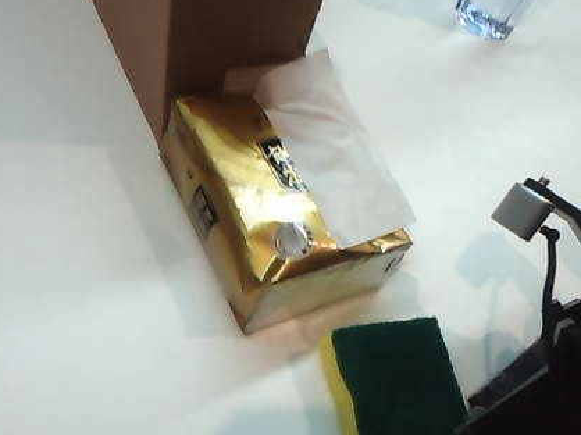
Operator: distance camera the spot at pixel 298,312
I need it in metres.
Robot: About 0.374 metres from the camera.
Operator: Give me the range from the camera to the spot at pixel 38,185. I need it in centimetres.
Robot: It's about 38.8 centimetres away.
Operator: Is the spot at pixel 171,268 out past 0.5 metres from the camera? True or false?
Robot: False
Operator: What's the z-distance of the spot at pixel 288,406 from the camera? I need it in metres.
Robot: Roughly 0.348 metres from the viewpoint.
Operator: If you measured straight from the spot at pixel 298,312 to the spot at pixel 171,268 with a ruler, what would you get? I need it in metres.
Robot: Looks like 0.078 metres.
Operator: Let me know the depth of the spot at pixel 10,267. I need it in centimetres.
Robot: The depth is 35.6 centimetres.
